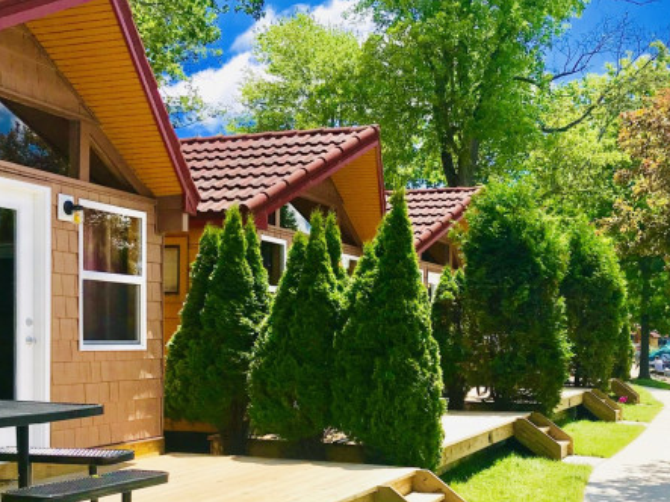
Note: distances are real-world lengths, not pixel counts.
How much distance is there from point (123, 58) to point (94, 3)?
21.1 inches

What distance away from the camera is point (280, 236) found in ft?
36.0

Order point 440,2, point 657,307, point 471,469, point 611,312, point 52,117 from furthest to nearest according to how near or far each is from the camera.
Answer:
point 657,307 > point 440,2 > point 611,312 > point 471,469 > point 52,117

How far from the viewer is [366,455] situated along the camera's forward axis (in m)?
7.69

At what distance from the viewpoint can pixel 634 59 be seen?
31461 mm

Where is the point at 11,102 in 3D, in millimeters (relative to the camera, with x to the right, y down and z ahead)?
(-2535, -1160, 7030)

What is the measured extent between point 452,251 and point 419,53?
9396 millimetres

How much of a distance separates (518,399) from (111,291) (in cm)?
683

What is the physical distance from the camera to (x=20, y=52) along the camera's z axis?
7112mm

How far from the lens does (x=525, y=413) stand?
1175 cm

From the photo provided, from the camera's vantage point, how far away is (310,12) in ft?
132

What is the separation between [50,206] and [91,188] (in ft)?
1.85

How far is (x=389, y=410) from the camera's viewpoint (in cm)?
743

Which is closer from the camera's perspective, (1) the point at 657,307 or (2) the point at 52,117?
(2) the point at 52,117

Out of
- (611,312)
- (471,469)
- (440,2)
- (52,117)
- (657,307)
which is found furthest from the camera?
(657,307)

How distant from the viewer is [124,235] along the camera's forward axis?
26.5ft

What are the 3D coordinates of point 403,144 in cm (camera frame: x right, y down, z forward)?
(217, -335, 2742)

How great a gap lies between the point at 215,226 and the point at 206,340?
5.26 feet

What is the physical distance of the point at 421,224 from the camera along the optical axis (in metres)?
16.9

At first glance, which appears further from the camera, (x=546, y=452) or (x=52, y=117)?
(x=546, y=452)

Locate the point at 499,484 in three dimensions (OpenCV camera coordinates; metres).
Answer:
(1.75, 2.48, 8.93)

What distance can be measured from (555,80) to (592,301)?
57.0 ft
